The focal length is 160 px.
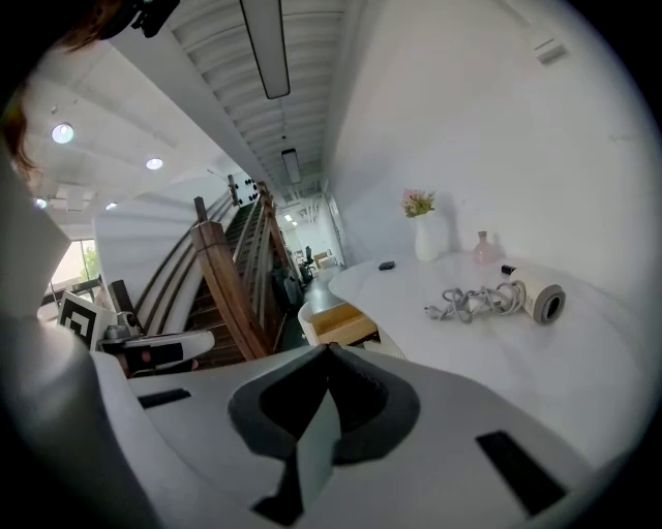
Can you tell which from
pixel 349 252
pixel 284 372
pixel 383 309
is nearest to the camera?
pixel 284 372

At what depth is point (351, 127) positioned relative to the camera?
3.791 feet

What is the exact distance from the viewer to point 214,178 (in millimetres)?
3439

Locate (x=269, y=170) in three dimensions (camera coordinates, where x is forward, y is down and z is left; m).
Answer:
(2.621, -1.845, 1.150)

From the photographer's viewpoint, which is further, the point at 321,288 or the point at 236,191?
the point at 236,191

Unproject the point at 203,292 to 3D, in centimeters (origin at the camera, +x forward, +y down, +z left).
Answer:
(200.9, 39.8, 193.7)

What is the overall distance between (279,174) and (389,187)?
272.2cm

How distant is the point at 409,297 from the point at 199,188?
433.4cm

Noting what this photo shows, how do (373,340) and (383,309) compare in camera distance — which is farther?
(373,340)

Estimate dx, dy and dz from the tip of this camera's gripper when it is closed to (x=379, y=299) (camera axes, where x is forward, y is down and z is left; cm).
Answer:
(35.4, 4.5, -15.8)

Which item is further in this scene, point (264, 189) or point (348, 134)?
point (264, 189)

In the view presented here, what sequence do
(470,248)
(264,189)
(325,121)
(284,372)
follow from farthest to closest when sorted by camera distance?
1. (264,189)
2. (325,121)
3. (470,248)
4. (284,372)

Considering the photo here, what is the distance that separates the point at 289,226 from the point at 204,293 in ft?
9.929

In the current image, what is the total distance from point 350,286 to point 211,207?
3.906m

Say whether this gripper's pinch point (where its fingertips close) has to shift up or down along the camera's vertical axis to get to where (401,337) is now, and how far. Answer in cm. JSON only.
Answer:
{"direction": "down", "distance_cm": 8.7}

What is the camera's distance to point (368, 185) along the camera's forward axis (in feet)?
4.334

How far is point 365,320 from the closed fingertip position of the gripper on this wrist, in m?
0.551

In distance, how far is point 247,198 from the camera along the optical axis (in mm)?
4954

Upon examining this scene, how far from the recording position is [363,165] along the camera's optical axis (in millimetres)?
1267

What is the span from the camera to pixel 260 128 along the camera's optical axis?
1494 mm

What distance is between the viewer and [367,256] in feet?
6.794

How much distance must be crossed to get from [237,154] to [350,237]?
211.8 cm

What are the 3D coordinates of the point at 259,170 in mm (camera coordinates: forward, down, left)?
(2243, -1604, 1172)

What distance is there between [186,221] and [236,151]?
5.515 feet

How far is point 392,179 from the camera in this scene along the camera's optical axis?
3.103 ft

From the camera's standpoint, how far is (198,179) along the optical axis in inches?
105.86

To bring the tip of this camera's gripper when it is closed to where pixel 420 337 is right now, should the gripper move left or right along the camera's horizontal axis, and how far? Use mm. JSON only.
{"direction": "right", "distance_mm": 180}
